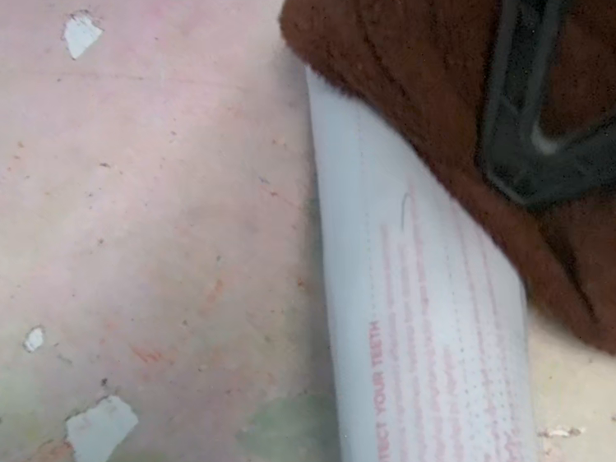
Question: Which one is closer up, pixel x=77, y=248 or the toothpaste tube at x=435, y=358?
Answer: Pixel x=77, y=248 and the toothpaste tube at x=435, y=358 differ in depth, and the closer of them is the toothpaste tube at x=435, y=358.

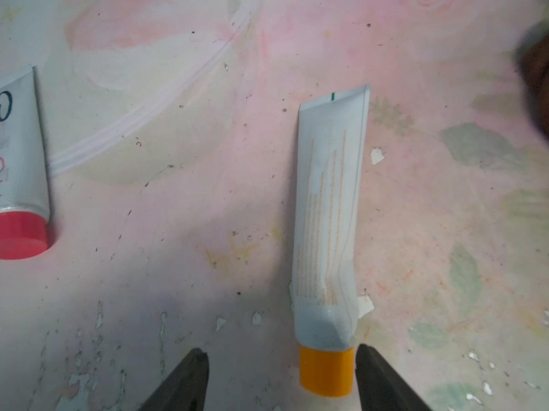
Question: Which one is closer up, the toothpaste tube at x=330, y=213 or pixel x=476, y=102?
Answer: The toothpaste tube at x=330, y=213 and pixel x=476, y=102 differ in depth, and the closer of them is the toothpaste tube at x=330, y=213.

